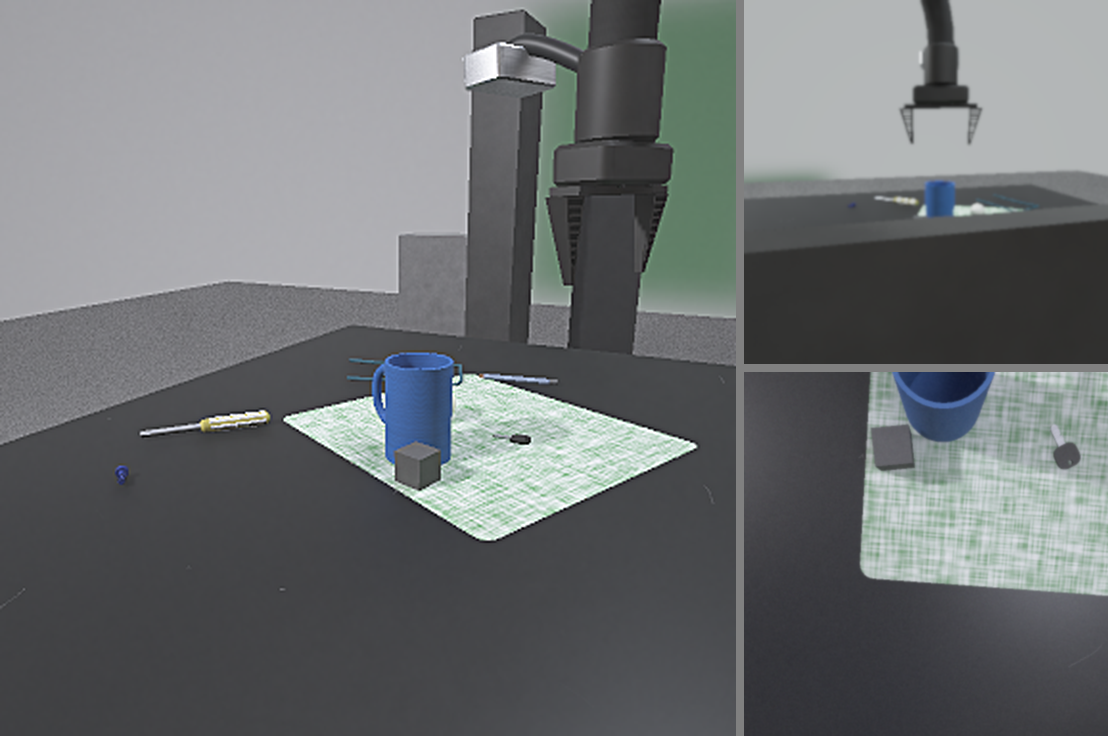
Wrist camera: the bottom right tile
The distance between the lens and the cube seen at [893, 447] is 11 in.
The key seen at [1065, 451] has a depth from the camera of 12 in.
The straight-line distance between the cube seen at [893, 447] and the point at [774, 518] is 5 in.
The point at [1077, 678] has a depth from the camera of 13 in.
